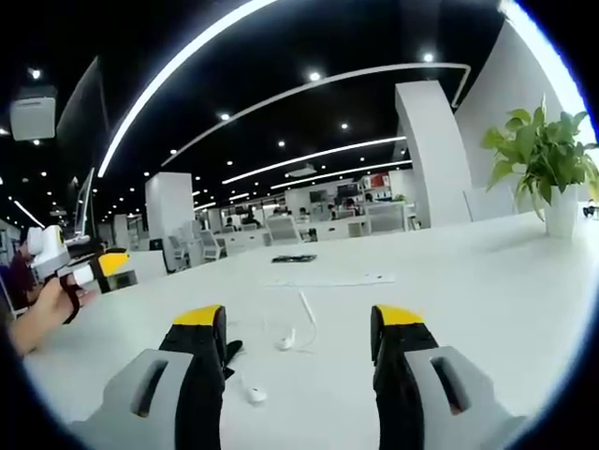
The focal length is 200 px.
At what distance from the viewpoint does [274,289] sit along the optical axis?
0.40 metres

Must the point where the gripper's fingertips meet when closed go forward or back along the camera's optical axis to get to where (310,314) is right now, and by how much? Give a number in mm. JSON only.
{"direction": "forward", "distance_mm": 142}

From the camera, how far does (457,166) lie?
6.347 feet

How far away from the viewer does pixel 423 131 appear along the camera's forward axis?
2.10 meters

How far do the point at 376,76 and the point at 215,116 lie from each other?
2685 millimetres

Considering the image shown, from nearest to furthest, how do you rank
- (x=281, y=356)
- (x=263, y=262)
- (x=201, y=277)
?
(x=281, y=356), (x=201, y=277), (x=263, y=262)

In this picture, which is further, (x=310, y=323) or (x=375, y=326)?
(x=310, y=323)

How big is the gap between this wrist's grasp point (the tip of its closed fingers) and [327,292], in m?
0.24

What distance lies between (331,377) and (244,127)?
3.97 meters

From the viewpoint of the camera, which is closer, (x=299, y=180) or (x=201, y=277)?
(x=201, y=277)

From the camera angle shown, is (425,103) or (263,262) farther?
(425,103)

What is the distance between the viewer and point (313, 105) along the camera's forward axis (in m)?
2.97

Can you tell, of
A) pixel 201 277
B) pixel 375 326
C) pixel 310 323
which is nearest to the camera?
pixel 375 326

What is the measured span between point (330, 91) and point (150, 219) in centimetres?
487.4

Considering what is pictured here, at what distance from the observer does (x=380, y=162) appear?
4526mm

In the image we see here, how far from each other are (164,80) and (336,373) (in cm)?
249.7

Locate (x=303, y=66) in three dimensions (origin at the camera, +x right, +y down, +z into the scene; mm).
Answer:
(72, -2069, 2003)

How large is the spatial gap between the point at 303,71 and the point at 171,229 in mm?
4135

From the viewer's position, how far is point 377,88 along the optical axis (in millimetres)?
2455

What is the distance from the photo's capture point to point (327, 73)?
2.15 meters

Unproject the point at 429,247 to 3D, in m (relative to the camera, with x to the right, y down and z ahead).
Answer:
(0.414, 0.074, 0.525)

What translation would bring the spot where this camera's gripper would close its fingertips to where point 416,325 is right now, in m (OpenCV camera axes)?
(0.042, -0.009, -0.058)

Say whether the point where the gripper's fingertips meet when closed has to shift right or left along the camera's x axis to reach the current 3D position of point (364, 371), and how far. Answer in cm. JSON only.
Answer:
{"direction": "right", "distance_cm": 4.7}

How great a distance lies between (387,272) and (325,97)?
3232mm

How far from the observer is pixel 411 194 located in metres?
4.16

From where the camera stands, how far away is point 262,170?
4828mm

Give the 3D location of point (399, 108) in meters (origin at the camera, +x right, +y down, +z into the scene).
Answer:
(1.569, -1.791, 2.410)
